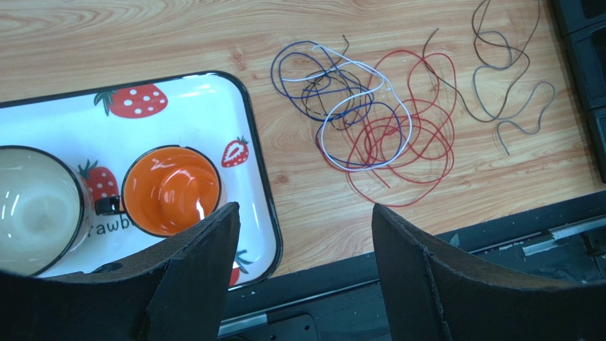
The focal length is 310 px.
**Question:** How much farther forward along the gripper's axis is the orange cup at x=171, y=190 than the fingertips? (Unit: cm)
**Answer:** 10.5

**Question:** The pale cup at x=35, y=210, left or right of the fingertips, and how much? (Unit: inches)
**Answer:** 11.7 left

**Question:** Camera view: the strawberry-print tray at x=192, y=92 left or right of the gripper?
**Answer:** left

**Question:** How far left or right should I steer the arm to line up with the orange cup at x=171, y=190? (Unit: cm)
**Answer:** 14.0 left

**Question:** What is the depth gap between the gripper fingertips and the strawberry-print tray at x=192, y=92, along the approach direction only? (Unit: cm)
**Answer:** 24.4

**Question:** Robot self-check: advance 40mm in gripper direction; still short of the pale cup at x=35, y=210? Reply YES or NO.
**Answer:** YES

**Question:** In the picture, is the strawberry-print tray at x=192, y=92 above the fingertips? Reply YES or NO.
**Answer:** YES

